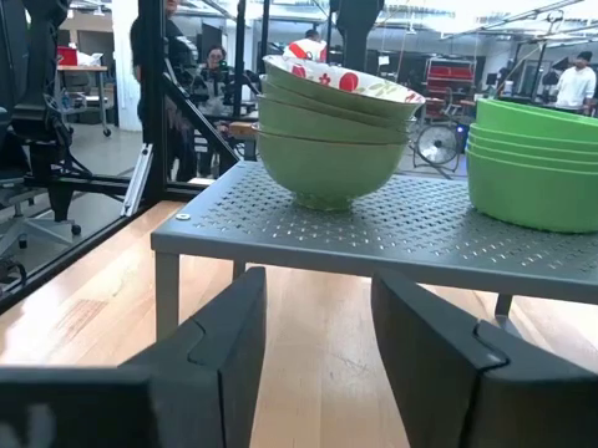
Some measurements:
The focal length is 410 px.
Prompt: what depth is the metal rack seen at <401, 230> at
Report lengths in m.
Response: 0.279

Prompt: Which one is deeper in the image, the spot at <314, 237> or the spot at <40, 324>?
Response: spot at <40, 324>

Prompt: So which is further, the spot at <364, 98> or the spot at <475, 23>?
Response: spot at <475, 23>

